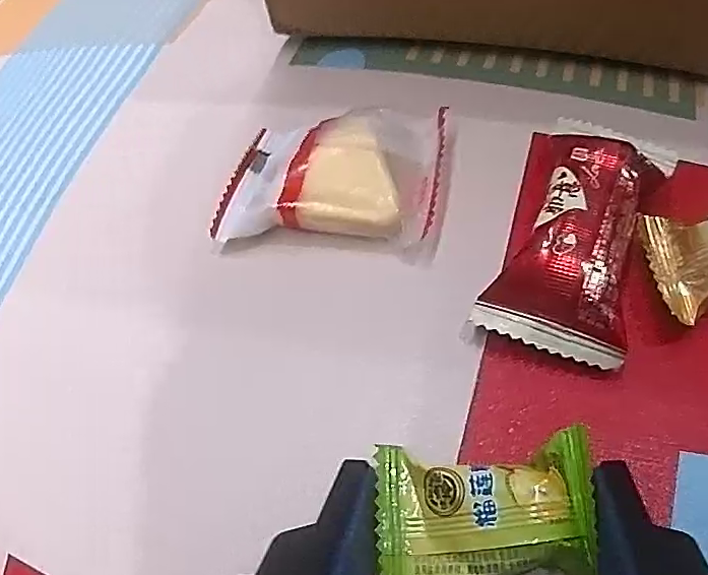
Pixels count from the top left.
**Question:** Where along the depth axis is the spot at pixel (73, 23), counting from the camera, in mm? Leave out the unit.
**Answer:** 259

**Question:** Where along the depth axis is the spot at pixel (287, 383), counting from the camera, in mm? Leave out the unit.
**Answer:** 144

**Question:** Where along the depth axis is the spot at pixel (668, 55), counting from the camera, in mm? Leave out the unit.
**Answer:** 165

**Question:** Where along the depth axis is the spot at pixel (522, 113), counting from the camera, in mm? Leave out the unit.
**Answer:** 176

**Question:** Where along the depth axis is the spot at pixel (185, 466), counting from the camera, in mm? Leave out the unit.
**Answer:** 138

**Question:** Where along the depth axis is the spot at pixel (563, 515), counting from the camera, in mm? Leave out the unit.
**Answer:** 106

